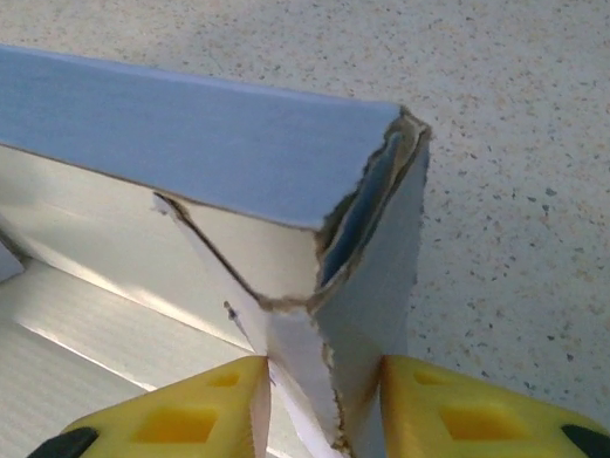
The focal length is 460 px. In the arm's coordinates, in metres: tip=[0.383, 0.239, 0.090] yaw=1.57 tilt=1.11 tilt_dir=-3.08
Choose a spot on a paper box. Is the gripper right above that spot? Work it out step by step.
Paper box: pixel (145, 182)
Going straight down, the gripper lands at: (324, 380)
Gap right in the picture ≈ -0.020 m
Gap up in the picture ≈ 0.016 m
Picture right, in the arm's axes = (cos(yaw), sin(yaw)) = (cos(1.57), sin(1.57)) = (0.001, 1.000)
Picture up, in the arm's axes = (-sin(yaw), cos(yaw)) = (-1.000, 0.001)
Move = gap right × picture right + gap up × picture up = -0.020 × (0.001, 1.000) + 0.016 × (-1.000, 0.001) = (-0.016, -0.020) m
New position = tip + move = (0.383, 0.239) + (-0.016, -0.020) = (0.367, 0.219) m
Length of the move = √((-0.016)² + (-0.020)²) = 0.026 m
Lined up (within 0.02 m)? 0.026 ≥ 0.02, so no
